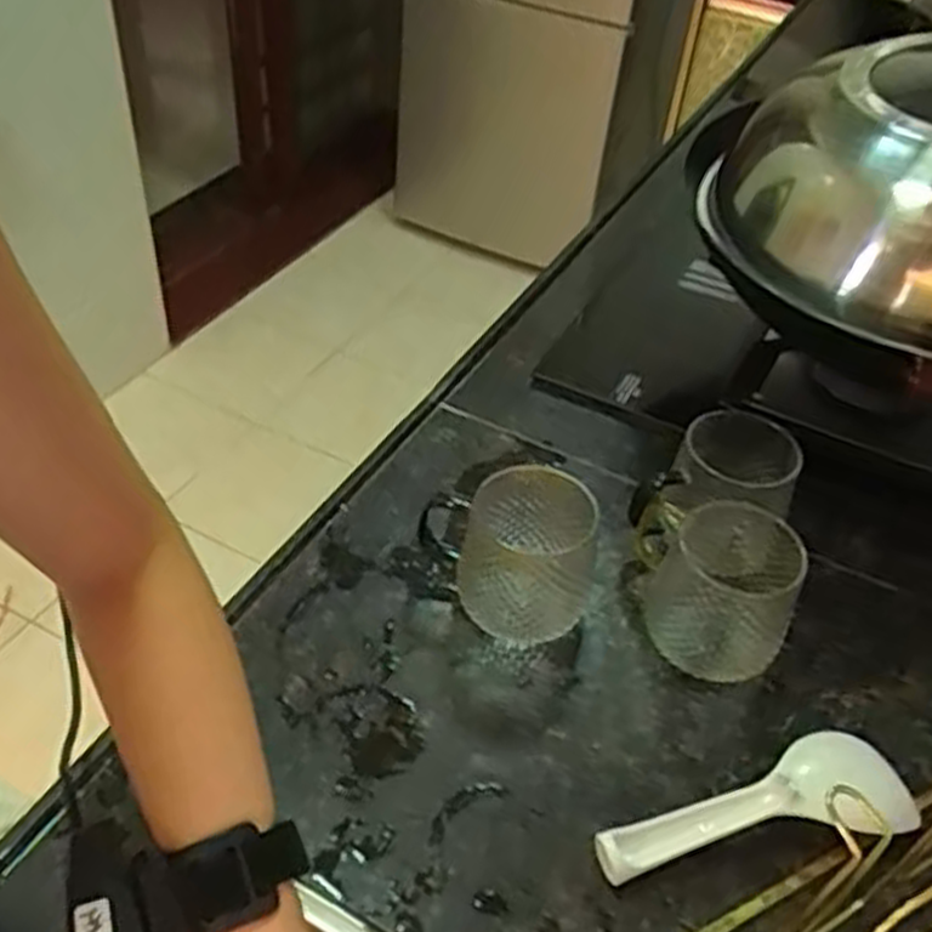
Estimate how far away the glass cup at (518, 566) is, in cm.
60.6
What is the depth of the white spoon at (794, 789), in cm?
52.0
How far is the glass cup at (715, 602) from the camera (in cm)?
59.9
